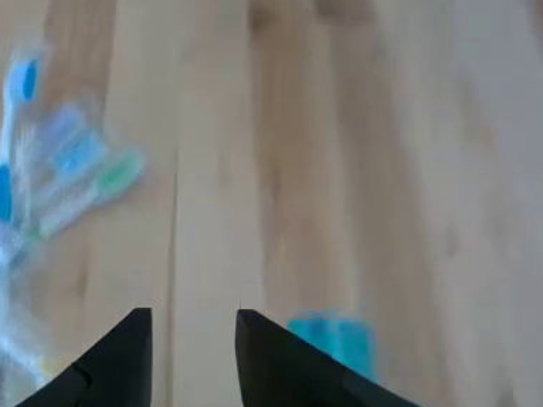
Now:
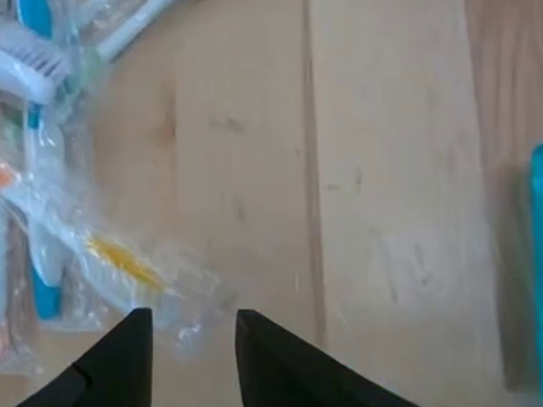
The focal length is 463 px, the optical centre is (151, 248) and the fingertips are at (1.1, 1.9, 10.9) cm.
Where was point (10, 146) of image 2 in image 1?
out of view
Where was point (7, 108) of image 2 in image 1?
out of view
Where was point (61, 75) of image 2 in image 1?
[16, 249]
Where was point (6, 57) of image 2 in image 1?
out of view
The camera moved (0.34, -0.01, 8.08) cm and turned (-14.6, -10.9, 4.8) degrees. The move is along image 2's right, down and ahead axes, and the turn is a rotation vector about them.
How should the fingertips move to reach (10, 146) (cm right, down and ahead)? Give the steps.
Same point in image 1: out of view, so can't triangulate
Depth ~ 14.9 cm
Right of the camera = (x - centre x) * depth / focal length = (10 - 151) * 14.9 / 463 = -4.5 cm
Down from the camera = (y - centre y) * depth / focal length = (146 - 248) * 14.9 / 463 = -3.3 cm
Offset = (right, down, depth) - fingertips = (-4.5, -3.3, 14.9) - (1.1, 1.9, 10.9) = (-5.6, -5.2, 4.0) cm
Would the fingertips close on that exact spot? no
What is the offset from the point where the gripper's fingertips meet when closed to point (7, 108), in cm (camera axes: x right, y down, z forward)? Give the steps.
Same point in image 1: out of view, so can't triangulate
Depth ~ 15.0 cm
Right of the camera = (x - centre x) * depth / focal length = (7 - 151) * 15.0 / 463 = -4.7 cm
Down from the camera = (y - centre y) * depth / focal length = (108 - 248) * 15.0 / 463 = -4.5 cm
Offset = (right, down, depth) - fingertips = (-4.7, -4.5, 15.0) - (1.1, 1.9, 10.9) = (-5.8, -6.4, 4.1) cm
Would the fingertips close on that exact spot? no
